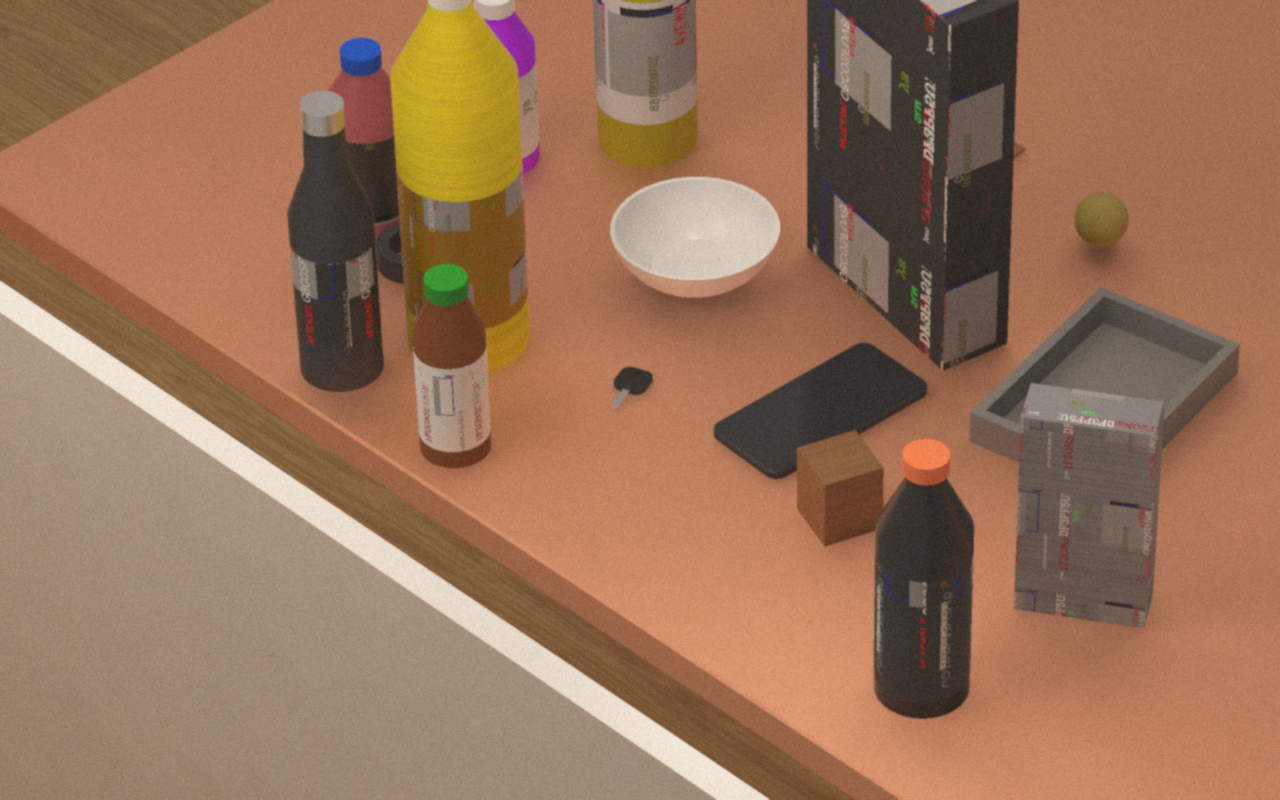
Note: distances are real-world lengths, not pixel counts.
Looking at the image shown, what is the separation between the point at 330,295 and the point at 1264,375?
2.174 feet

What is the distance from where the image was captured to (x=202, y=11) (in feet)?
17.183

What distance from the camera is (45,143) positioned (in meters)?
3.697

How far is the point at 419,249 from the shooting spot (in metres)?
3.412

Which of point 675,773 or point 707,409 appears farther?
point 707,409

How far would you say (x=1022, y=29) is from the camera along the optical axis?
378.5 centimetres

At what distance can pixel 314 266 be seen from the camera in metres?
3.390

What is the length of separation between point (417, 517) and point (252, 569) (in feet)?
5.359

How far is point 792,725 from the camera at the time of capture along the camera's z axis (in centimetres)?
318.4

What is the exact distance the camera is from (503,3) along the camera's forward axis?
3568mm

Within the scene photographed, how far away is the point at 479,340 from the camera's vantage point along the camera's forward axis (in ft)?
10.940

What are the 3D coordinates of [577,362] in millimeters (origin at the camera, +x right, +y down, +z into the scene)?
(-45, -27, 3479)

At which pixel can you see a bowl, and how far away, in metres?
(695, 235), 3.581 metres

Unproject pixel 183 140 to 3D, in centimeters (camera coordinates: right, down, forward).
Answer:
(-34.6, -19.7, 369.6)

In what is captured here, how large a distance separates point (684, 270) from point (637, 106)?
14.6 centimetres

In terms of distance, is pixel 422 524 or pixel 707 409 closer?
pixel 707 409

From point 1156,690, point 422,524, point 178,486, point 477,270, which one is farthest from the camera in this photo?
point 422,524

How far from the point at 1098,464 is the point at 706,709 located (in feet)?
4.107
